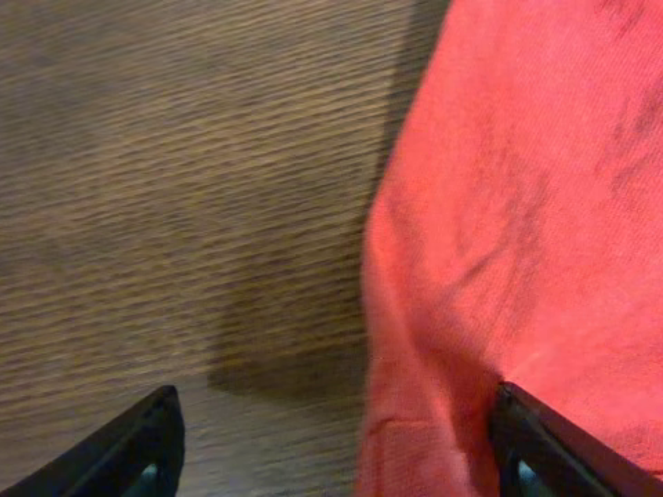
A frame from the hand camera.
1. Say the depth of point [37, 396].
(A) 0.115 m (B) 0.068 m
A
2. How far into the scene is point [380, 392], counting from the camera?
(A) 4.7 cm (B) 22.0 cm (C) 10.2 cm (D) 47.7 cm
C
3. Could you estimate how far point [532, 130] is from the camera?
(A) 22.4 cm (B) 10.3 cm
B
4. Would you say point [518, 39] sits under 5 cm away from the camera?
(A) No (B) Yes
A
